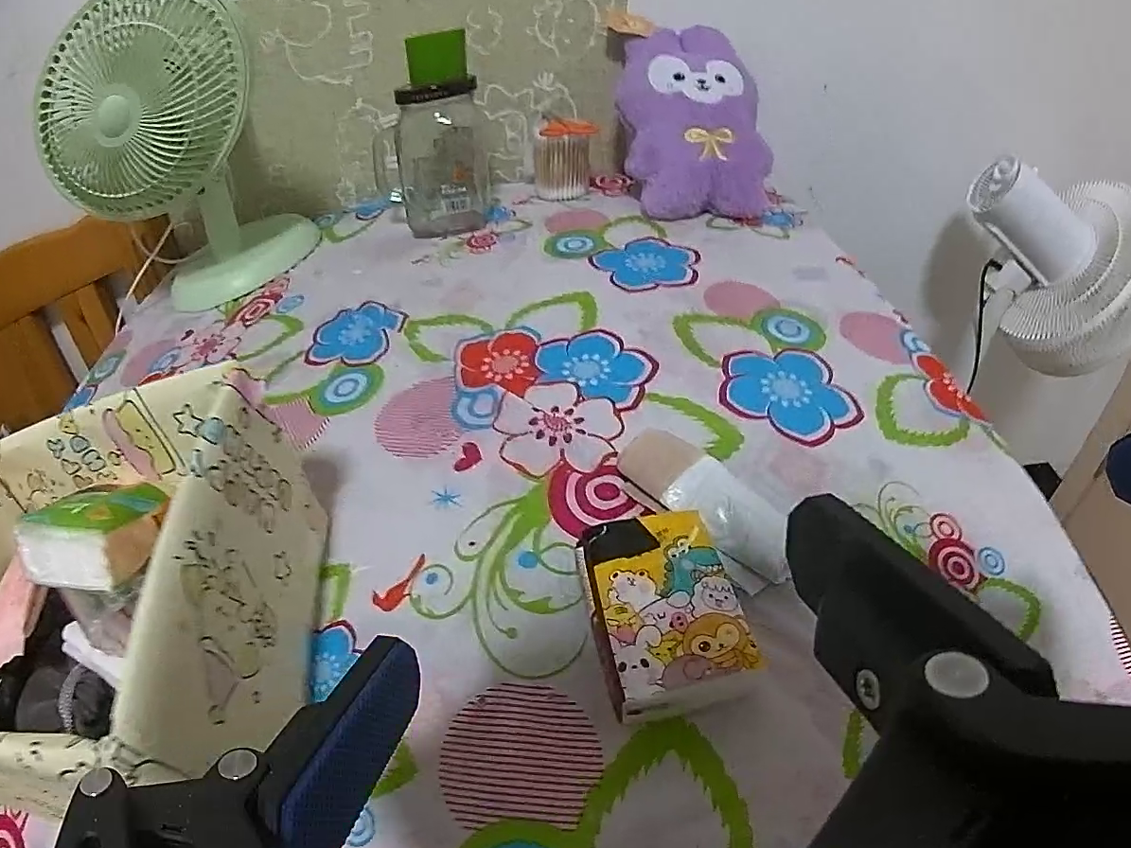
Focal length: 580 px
What's the grasp width for the cartoon-print tissue pack seen at <668, 610>?
Answer: 2.1 in
Could you tell me how far apart the cotton-swab pot seen at <563, 160> and the cream fabric storage box seen at <220, 555> really are?
Answer: 19.1 in
Tell me which of the purple plush bunny seen at <698, 124> and the white floor fan seen at <1070, 259> sits nearer to the lens.
Answer: The purple plush bunny
